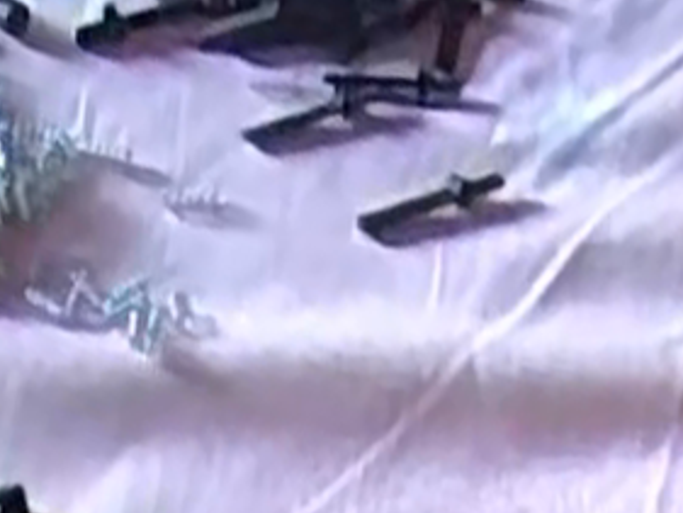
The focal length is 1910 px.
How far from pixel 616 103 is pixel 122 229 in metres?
0.122

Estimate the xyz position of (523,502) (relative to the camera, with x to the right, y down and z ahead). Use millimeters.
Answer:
(36, 49, 383)

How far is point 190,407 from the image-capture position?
1.306ft

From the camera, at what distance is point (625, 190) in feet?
1.434

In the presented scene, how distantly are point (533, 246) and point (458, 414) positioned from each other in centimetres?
5.3

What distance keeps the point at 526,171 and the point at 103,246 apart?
0.328 ft

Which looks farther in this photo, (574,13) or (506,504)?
(574,13)

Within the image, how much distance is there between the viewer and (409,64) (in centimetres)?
47.2

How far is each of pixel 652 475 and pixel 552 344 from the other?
3.7cm

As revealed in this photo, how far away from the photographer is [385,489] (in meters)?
0.385

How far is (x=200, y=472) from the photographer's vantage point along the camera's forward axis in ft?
1.274

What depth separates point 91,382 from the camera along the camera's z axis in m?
0.404

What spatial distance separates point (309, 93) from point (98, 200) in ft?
0.200

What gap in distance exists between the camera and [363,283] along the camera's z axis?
42.3 cm

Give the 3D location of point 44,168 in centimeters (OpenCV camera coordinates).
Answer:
(-7.0, -2.1, 44.9)

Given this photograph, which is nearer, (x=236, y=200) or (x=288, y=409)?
(x=288, y=409)

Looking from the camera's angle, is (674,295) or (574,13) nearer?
(674,295)

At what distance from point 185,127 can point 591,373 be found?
12.2 centimetres

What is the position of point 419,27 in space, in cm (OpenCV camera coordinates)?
(2.0, -5.8, 48.2)

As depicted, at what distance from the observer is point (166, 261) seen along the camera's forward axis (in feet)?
1.421

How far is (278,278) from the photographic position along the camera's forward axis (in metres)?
0.426
